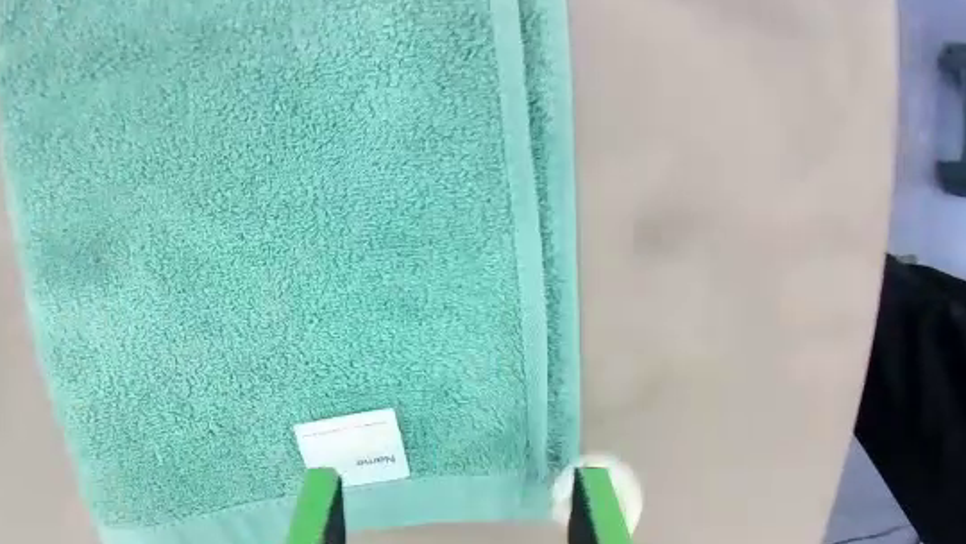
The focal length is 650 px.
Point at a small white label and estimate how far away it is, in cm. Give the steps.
Location: (347, 446)
Edge pixels: (305, 460), (402, 442)
Span in pixels = sqrt((402 - 305)^2 + (460 - 442)^2) = 99 px
Actual span ≈ 3.5 cm
Depth = focal length * actual span / span in pixels = 650 * 3.5 / 99 = 23.0 cm
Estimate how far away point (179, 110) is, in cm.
18.2
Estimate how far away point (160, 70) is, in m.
0.178
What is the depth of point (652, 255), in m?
0.205
